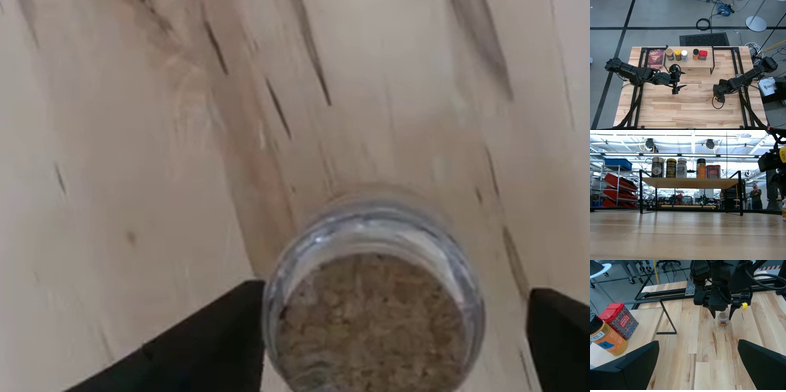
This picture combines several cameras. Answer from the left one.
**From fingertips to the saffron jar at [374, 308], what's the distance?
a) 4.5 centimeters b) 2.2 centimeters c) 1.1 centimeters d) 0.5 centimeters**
b

